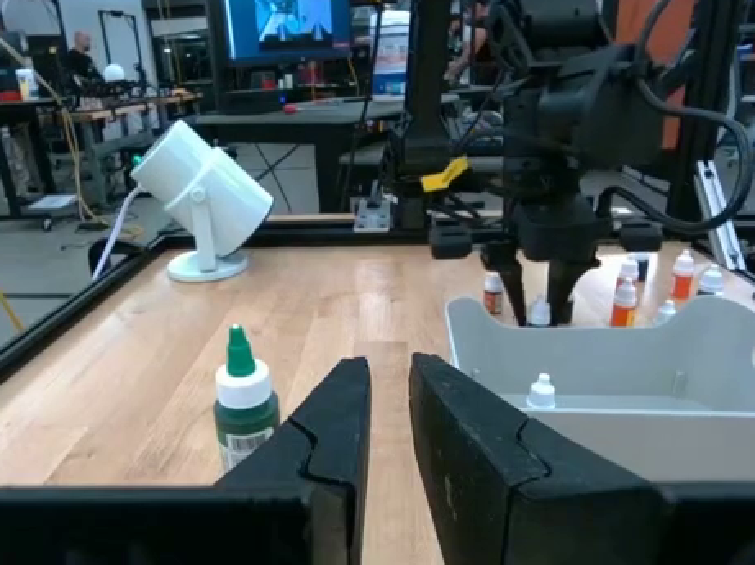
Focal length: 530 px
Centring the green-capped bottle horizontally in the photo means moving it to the right.
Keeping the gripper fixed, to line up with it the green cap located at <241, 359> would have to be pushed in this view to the right.
